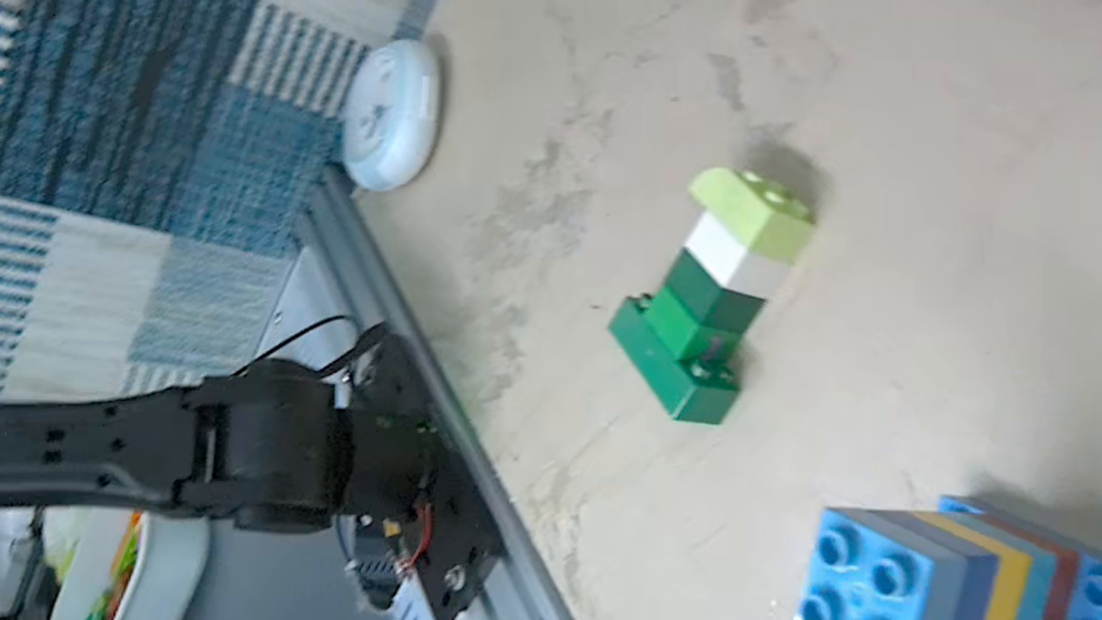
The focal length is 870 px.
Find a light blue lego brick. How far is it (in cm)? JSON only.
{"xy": [877, 606], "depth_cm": 21.3}
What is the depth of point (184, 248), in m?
0.763
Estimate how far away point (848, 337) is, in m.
0.361
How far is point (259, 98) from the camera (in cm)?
72.2
